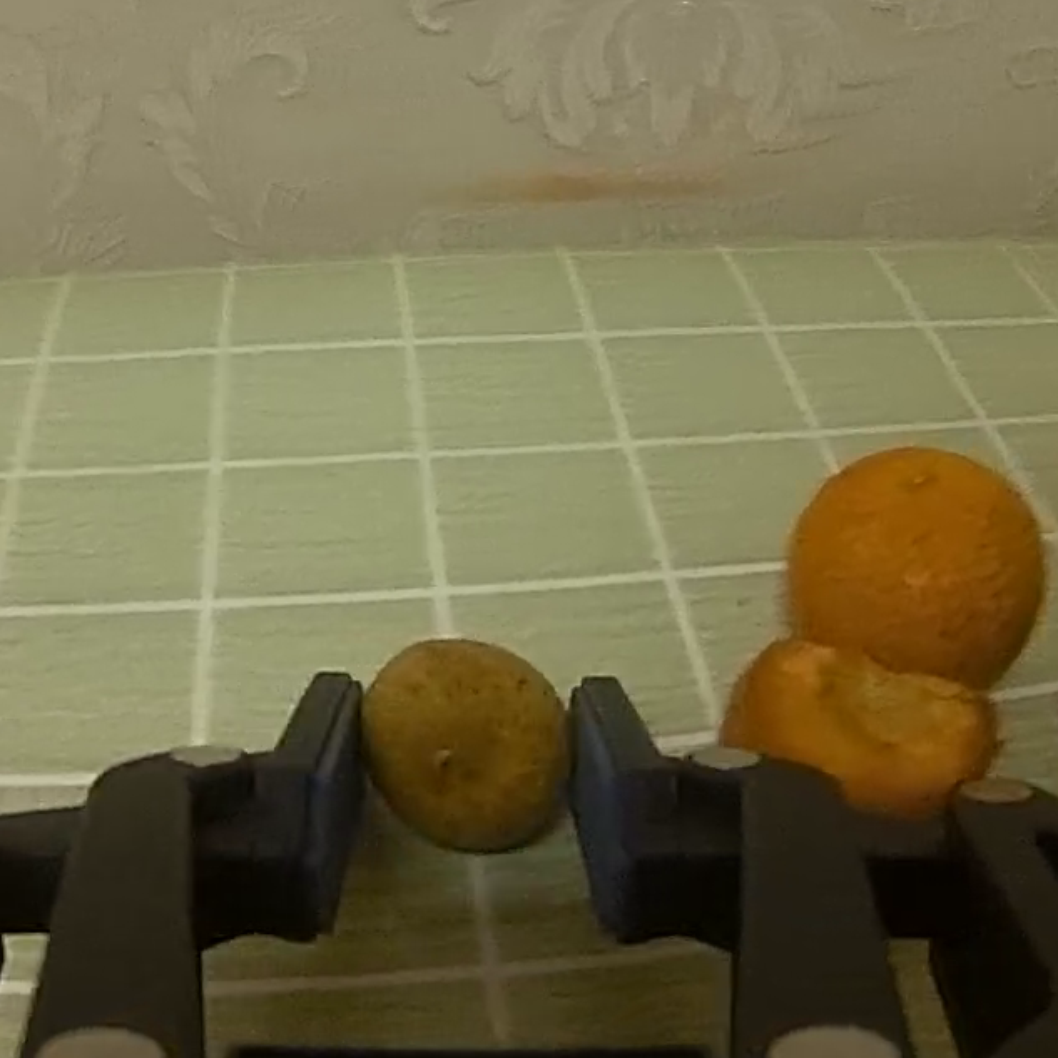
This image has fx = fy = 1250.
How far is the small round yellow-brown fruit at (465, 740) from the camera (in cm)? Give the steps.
Physical size: about 2.5 cm
Edges: (465, 640), (465, 849)
Size in the image = 849 - 640 = 209 px
Depth = focal length * physical size / size in the image = 1250 * 2.5 / 209 = 15.0 cm
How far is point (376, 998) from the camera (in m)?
0.141
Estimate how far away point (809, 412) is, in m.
0.239
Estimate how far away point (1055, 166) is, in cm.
31.9
